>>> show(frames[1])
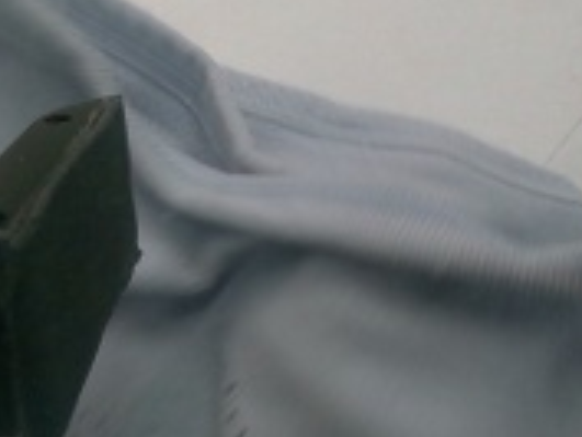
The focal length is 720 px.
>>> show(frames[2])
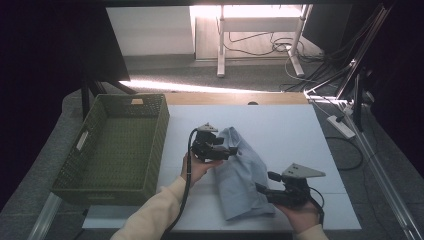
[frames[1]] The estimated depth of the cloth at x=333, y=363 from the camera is 193 mm.
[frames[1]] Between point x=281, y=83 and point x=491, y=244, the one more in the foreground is point x=491, y=244.
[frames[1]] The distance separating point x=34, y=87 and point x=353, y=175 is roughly 98 mm.
